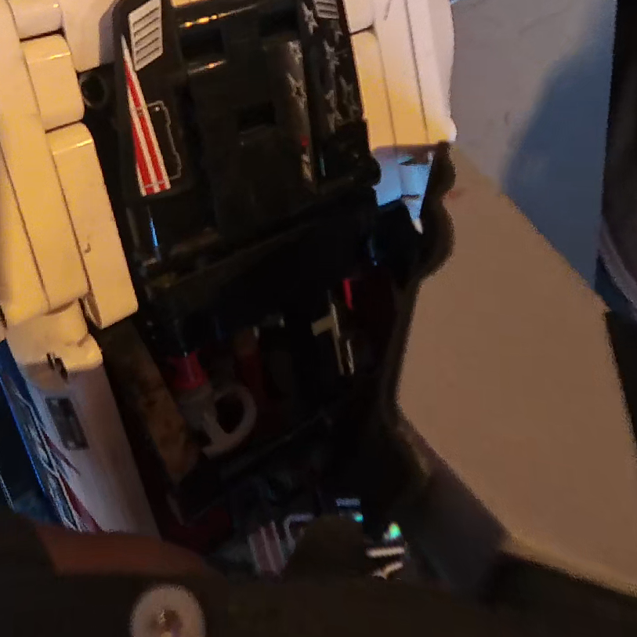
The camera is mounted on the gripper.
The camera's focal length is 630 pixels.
The spot at pixel (142, 240) or the spot at pixel (609, 64): which one is farther away from the camera? Tell me briefly.
Answer: The spot at pixel (609, 64), by depth.
At what distance from the camera does the spot at pixel (80, 520) appear? (in inches) Tell me briefly.
Answer: The depth is 5.3 inches.
Ranking the spot at pixel (628, 2) and the spot at pixel (289, 182) by distance from the camera, which comes out farther? Tell me briefly.
Answer: The spot at pixel (628, 2) is farther.
I'd like the distance from the camera to the spot at pixel (530, 243). (in inches) Tell me briefly.
Answer: I'd estimate 4.1 inches.
